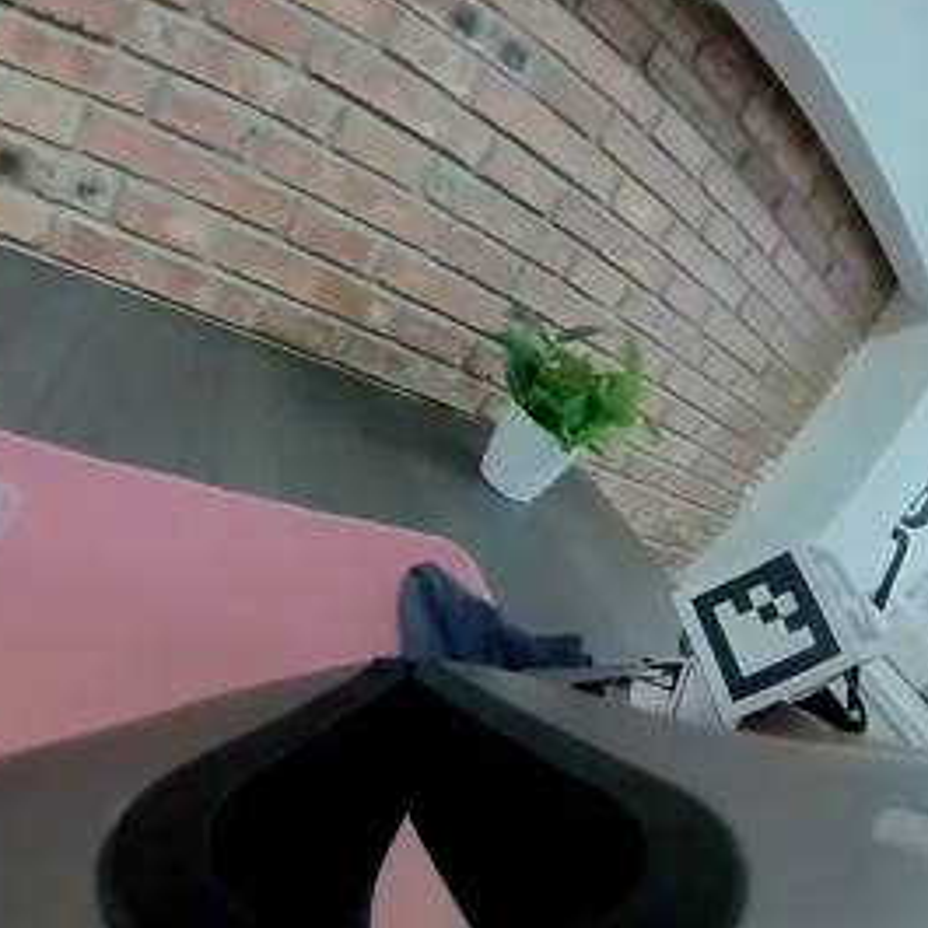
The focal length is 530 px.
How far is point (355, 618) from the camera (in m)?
0.320
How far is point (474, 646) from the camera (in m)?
0.321
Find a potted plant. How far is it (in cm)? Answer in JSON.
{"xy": [572, 404], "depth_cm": 57.7}
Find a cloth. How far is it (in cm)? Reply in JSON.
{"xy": [446, 625], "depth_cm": 33.2}
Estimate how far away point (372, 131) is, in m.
0.549
